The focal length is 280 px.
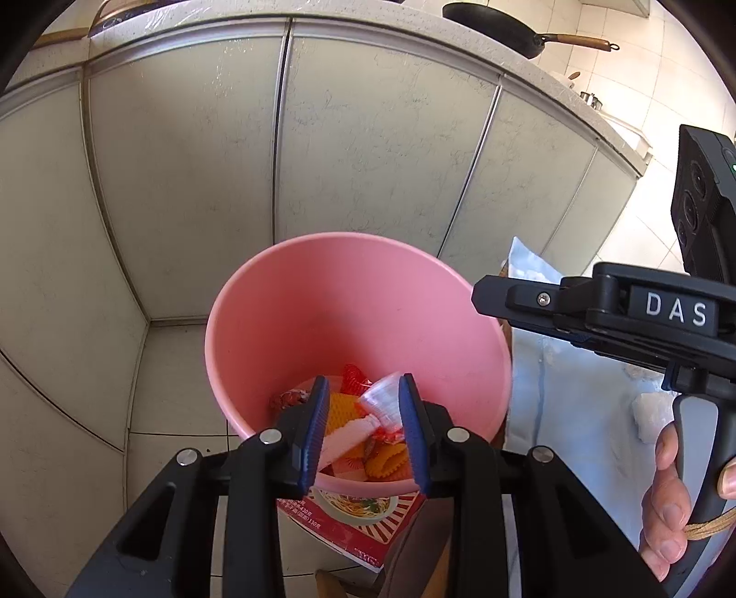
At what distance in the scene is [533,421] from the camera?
16.8 cm

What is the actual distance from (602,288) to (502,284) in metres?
0.055

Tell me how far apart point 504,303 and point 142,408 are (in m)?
0.751

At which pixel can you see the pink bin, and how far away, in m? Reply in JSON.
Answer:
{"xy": [321, 299], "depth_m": 0.297}

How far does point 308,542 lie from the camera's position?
0.407 meters

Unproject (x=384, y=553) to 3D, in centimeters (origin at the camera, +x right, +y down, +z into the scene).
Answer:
(2.4, 29.8, 25.8)

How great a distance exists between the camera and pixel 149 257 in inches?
18.86

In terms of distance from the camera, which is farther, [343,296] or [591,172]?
[591,172]

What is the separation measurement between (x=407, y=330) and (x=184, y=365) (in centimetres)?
59.4

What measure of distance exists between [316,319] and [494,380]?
0.637 feet

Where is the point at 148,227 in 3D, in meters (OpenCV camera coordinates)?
(-0.438, -0.173, 0.430)

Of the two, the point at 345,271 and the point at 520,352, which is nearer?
the point at 520,352

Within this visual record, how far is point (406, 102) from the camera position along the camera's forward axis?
1.280 ft

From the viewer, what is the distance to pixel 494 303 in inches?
4.64

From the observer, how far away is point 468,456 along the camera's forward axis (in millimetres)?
68

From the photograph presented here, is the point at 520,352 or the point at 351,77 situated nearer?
the point at 520,352

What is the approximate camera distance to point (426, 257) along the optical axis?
0.261 meters

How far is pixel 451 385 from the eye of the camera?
25.8 centimetres
